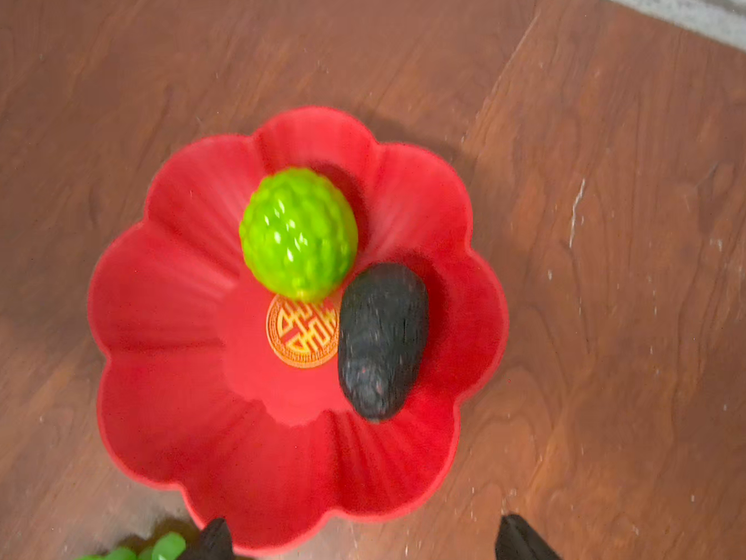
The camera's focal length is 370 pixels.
Is the statement 'the gold emblem is to the left of the gripper, as the camera sees it' false or true?
true
Which side of the gripper, from the camera's view, would a correct description put the gold emblem on, left or right?
left
With y measured upward from the image's bottom edge, which of the gold emblem or the bumpy bright-green ball comes first when sorting by y descending?
the bumpy bright-green ball
